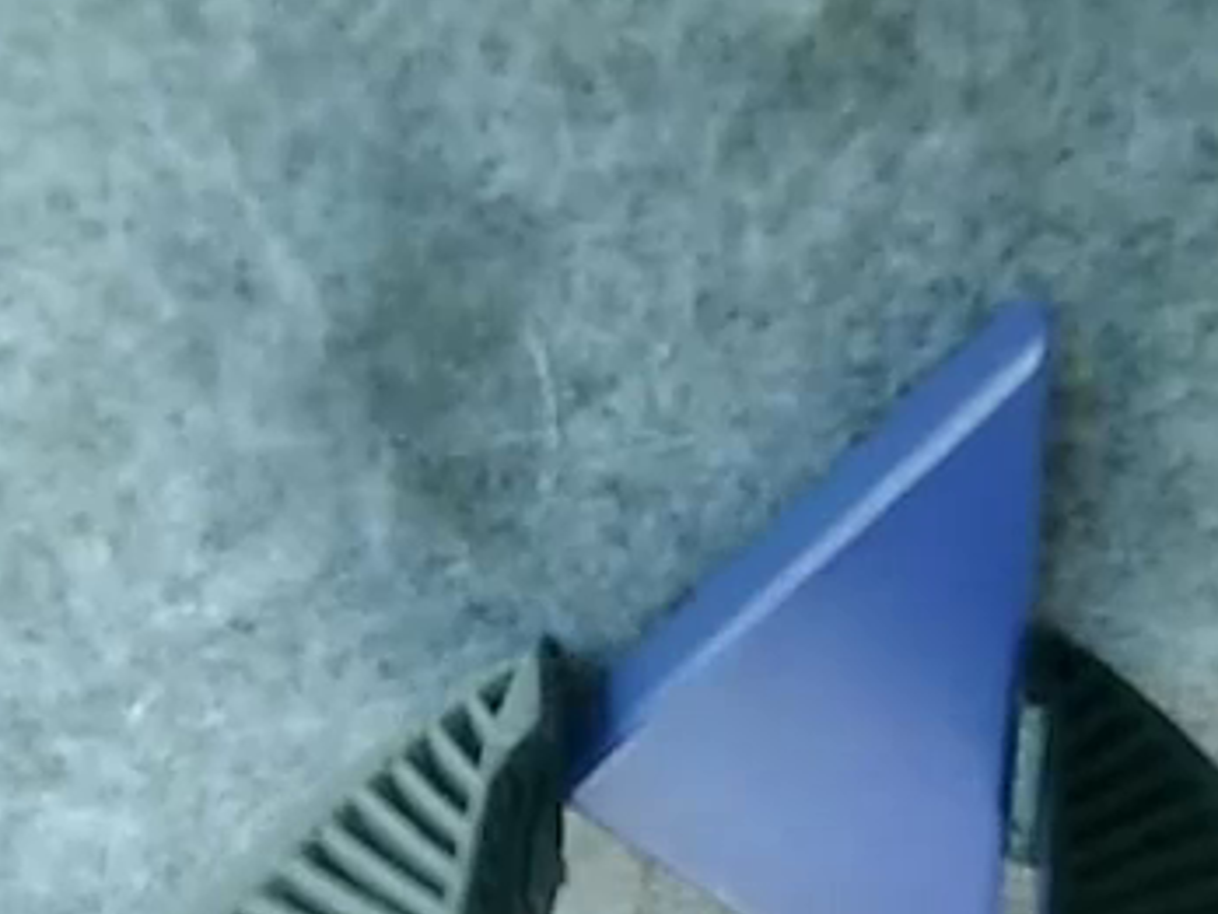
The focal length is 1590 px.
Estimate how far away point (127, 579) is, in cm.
10.1
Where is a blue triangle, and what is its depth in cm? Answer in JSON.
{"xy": [806, 733], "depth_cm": 10.6}
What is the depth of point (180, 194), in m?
0.089
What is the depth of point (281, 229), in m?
0.091
